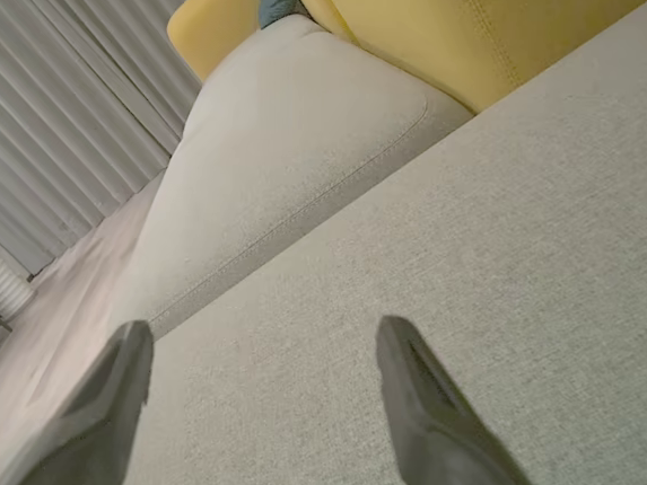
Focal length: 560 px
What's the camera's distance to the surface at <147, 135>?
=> 149.5 in.
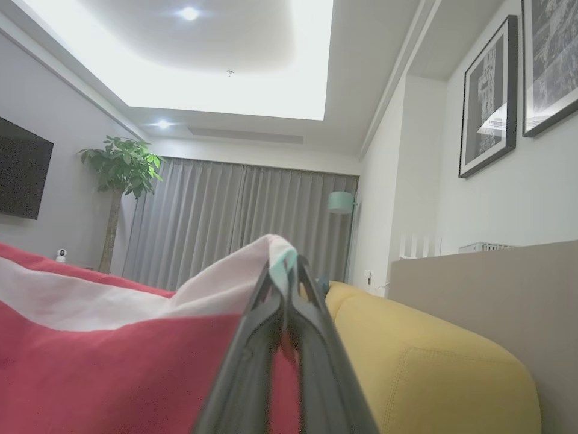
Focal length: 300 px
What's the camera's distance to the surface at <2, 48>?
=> 88.4 in.
